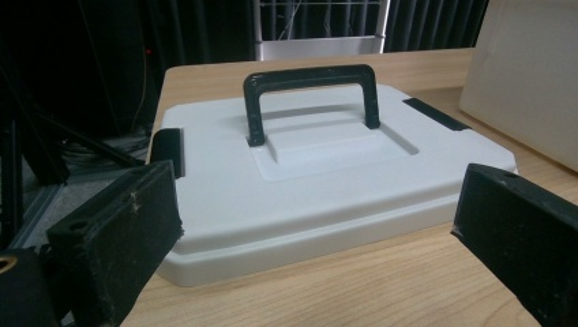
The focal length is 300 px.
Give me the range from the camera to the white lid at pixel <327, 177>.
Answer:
18.1 centimetres.
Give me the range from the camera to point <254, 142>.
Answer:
21.8 centimetres.
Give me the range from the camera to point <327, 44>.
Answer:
184.7 centimetres.
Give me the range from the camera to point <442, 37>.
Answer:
202.1 centimetres.
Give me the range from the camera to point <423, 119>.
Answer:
24.9 centimetres.
